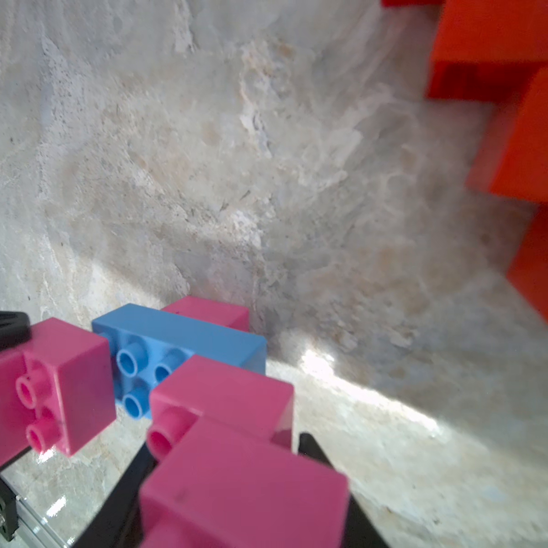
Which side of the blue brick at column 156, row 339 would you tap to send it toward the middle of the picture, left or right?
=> left
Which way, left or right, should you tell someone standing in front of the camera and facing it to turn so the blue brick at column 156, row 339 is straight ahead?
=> right
